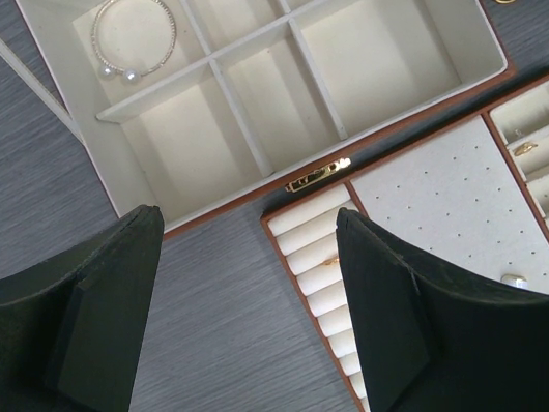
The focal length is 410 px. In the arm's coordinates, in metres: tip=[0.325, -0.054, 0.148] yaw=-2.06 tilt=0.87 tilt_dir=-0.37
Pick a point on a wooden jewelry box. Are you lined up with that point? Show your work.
Wooden jewelry box: at (487, 194)
Spot straight below the gripper: (267, 196)
Offset right in the picture ≈ 0.129 m
Offset up in the picture ≈ 0.000 m
Picture right, in the arm's axes = (cos(yaw), sin(yaw)) = (cos(-2.06), sin(-2.06)) = (-0.470, -0.883)
Picture up, in the arm's axes = (-sin(yaw), cos(yaw)) = (0.883, -0.470)
Move = offset right × picture right + offset up × picture up = 0.129 × (-0.470, -0.883) + 0.000 × (0.883, -0.470) = (-0.061, -0.114) m
Target = tip + move = (0.325, -0.054) + (-0.061, -0.114) = (0.264, -0.168) m
Distance to move = √((-0.061)² + (-0.114)²) = 0.129 m
Lined up (within 0.02 m)? 0.129 ≥ 0.02, so no
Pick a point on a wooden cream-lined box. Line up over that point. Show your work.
Wooden cream-lined box: at (330, 29)
Spot straight below the gripper: (267, 196)
Offset right in the picture ≈ 0.037 m
Offset up in the picture ≈ 0.106 m
Picture right, in the arm's axes = (cos(yaw), sin(yaw)) = (cos(-2.06), sin(-2.06)) = (-0.470, -0.883)
Picture up, in the arm's axes = (-sin(yaw), cos(yaw)) = (0.883, -0.470)
Move = offset right × picture right + offset up × picture up = 0.037 × (-0.470, -0.883) + 0.106 × (0.883, -0.470) = (0.076, -0.082) m
Target = tip + move = (0.325, -0.054) + (0.076, -0.082) = (0.401, -0.136) m
Distance to move = √(0.076² + (-0.082)²) = 0.112 m
Lined up to begin with (within 0.02 m)? 0.112 ≥ 0.02, so no
